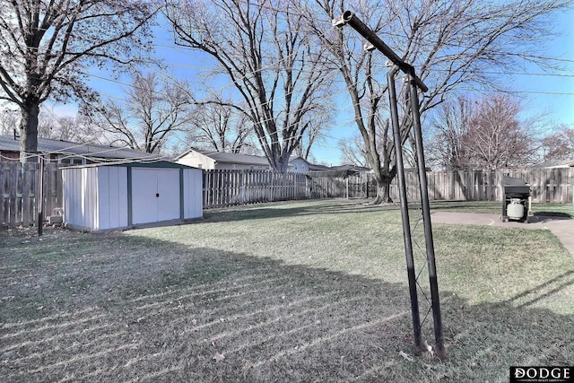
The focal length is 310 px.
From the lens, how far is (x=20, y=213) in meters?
7.28

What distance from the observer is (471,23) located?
31.7 feet

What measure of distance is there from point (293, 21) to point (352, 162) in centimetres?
3759

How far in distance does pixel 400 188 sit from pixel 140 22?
12369 mm

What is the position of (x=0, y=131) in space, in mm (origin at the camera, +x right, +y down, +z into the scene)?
(-25297, -5305, 27219)

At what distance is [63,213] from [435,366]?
892 centimetres

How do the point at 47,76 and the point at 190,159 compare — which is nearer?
the point at 47,76

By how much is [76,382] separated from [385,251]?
4190 mm

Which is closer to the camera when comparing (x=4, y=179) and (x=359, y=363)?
(x=359, y=363)

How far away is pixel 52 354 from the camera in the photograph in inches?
80.7

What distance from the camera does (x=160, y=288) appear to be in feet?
10.9

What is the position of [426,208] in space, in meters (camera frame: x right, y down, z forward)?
(0.92, 0.11, 2.03)

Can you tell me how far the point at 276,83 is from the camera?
18.9m

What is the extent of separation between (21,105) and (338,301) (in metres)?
11.5

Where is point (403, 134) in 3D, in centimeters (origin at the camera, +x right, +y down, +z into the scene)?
(425, -207, 1128)

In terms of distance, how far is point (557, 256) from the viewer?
4.32 meters

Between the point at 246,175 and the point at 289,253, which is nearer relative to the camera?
the point at 289,253

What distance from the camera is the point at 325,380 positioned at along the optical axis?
182 centimetres

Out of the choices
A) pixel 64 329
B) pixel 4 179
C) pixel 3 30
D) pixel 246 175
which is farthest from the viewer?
pixel 246 175

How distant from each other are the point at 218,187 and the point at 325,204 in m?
4.77

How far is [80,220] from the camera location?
7402 millimetres

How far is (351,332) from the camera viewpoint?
238 centimetres

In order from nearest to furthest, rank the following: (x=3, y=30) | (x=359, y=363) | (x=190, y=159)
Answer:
(x=359, y=363)
(x=3, y=30)
(x=190, y=159)
